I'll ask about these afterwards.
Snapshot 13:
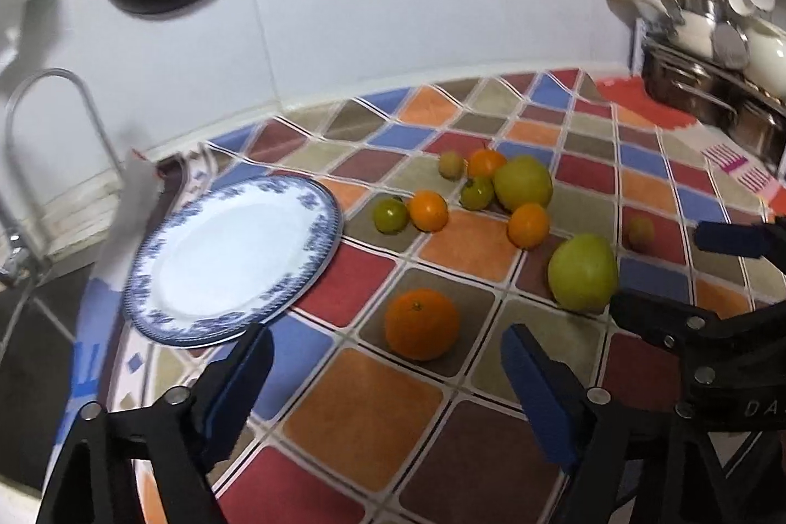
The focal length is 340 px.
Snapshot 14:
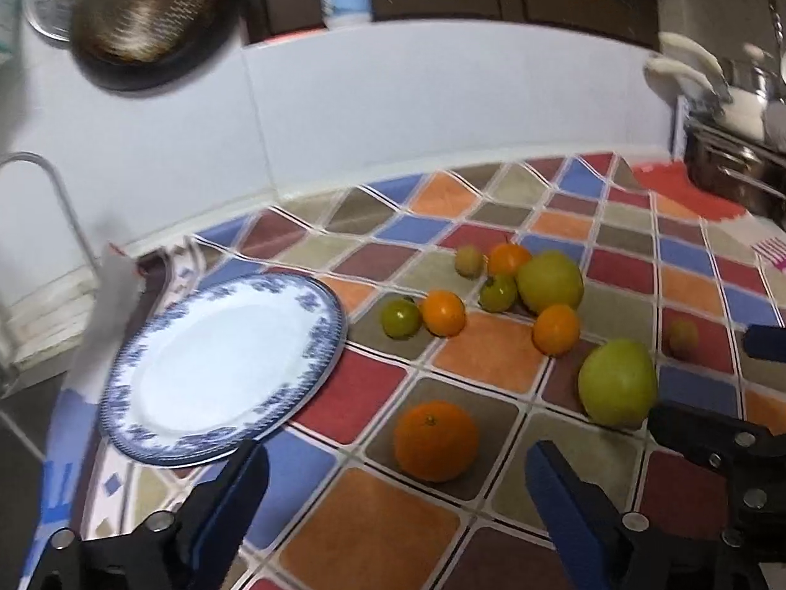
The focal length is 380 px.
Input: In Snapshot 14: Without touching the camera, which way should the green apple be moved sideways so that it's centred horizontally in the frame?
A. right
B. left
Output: B
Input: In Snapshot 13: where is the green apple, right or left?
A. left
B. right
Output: B
